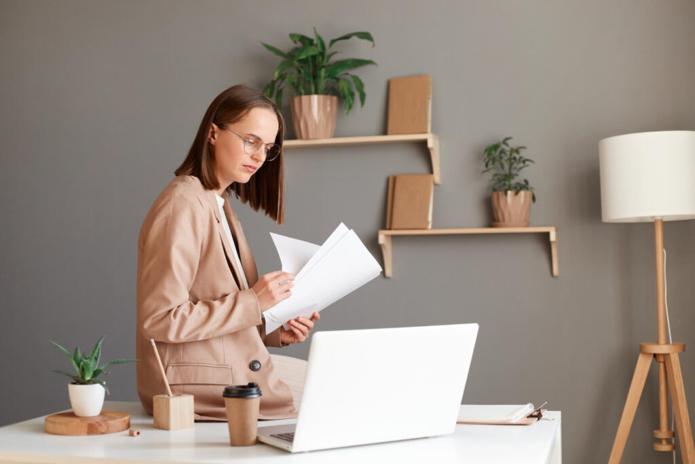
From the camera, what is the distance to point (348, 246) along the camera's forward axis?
1.61 m

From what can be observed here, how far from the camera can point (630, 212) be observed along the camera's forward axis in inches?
107

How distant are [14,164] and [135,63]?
878mm

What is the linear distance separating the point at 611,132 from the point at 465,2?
2.89 ft

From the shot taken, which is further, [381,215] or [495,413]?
[381,215]

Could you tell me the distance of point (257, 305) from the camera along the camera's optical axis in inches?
61.8

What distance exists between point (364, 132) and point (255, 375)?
197cm

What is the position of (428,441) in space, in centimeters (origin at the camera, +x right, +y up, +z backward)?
(15, -38, -135)

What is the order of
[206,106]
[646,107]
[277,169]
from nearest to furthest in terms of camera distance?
[277,169] → [646,107] → [206,106]

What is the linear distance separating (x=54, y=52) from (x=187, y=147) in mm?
946

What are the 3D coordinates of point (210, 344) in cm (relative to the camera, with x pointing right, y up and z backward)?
(-30, -25, -162)

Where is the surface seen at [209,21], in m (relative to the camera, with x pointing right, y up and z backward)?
(-0.70, 1.06, -3.71)

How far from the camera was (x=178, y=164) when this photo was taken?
12.4ft

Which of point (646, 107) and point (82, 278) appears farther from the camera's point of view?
point (82, 278)

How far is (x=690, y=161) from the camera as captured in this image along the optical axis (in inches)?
106

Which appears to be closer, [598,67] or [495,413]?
[495,413]

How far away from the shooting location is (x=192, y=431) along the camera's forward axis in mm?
1461

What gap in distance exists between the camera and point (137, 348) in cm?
170

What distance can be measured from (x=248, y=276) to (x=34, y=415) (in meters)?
2.60

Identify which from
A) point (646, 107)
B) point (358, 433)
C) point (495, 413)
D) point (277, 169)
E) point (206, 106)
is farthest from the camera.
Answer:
point (206, 106)

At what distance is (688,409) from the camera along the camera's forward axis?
3072 millimetres

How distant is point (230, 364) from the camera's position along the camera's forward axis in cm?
164

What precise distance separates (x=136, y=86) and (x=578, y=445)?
2.75m
